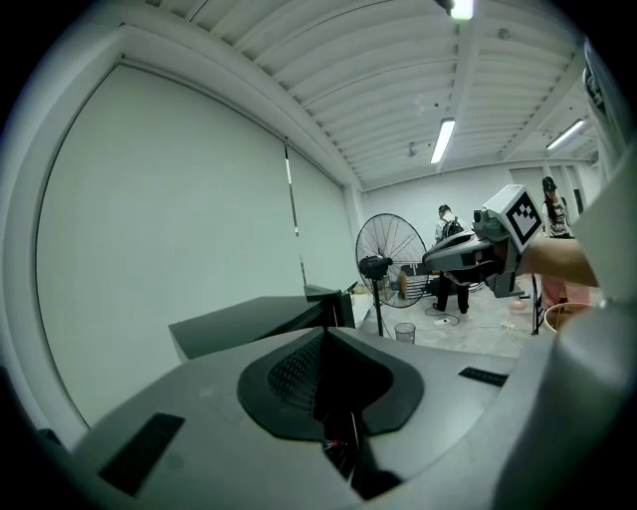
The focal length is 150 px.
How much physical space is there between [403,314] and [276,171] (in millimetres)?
2564

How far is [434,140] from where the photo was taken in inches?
70.54

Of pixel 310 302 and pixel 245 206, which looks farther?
pixel 245 206

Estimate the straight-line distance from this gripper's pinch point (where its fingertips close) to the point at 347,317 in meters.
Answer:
0.336

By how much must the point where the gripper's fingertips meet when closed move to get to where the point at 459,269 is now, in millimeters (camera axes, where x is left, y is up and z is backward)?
(-195, 32, -62)

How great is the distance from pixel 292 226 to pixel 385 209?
273.2cm

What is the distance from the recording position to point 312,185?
5.794 ft

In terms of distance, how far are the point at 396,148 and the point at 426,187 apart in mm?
1306

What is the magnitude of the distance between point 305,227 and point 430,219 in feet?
9.649

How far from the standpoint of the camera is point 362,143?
6.522ft

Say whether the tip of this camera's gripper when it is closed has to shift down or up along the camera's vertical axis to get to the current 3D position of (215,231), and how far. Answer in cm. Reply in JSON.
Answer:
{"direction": "up", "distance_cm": 18.5}

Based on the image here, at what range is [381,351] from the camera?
68mm

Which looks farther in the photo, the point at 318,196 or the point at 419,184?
the point at 419,184

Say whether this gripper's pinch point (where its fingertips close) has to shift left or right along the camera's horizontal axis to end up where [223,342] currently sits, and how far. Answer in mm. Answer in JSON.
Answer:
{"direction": "left", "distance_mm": 175}

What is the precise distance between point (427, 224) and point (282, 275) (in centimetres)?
328.2

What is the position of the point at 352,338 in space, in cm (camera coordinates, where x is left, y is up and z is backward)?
(-2.1, -5.4, -8.9)

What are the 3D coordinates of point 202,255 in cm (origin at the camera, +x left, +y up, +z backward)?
(60.9, -0.2, -66.4)

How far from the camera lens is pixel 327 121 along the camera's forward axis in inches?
58.81

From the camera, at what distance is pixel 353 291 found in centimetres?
259.8

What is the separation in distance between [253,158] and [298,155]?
756mm

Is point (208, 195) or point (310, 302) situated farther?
point (208, 195)

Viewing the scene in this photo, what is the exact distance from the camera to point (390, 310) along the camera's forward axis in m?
2.379

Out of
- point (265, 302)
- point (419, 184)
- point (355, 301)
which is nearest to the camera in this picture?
point (265, 302)

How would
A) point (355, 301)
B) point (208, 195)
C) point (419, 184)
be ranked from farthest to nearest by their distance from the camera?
point (419, 184), point (355, 301), point (208, 195)

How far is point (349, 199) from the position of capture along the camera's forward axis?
272.2 cm

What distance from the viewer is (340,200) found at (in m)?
2.585

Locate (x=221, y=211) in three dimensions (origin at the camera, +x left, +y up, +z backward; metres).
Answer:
(0.583, 0.257, -0.778)
